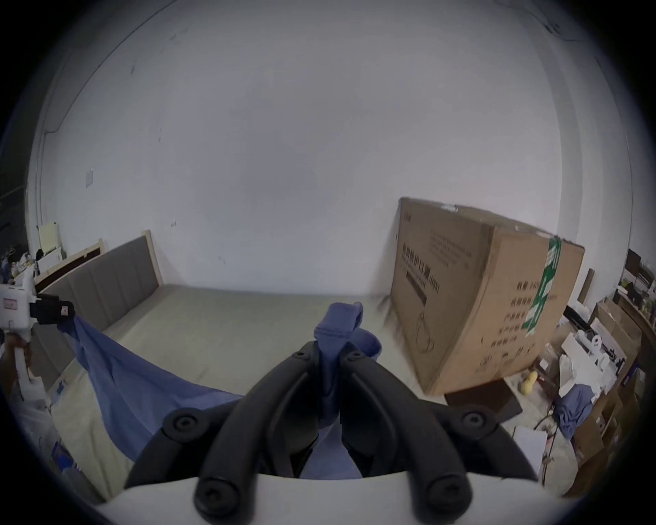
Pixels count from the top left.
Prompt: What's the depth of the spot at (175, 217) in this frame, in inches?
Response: about 35.3 in

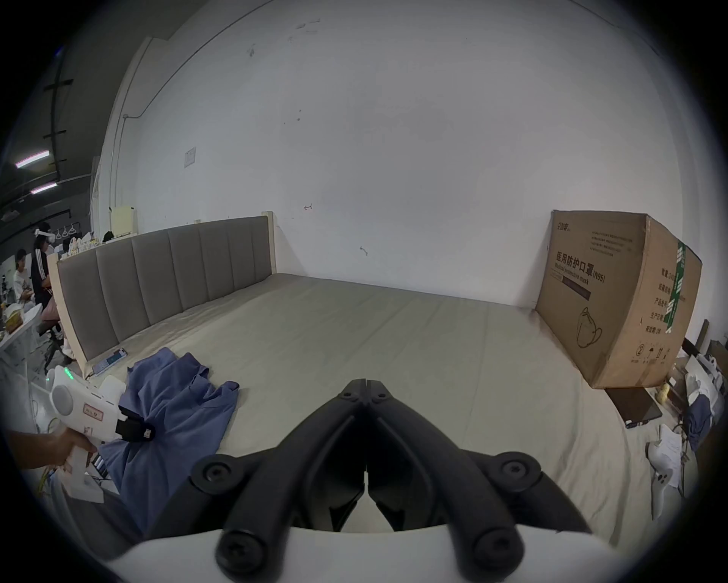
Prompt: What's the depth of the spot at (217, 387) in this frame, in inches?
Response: about 15.1 in

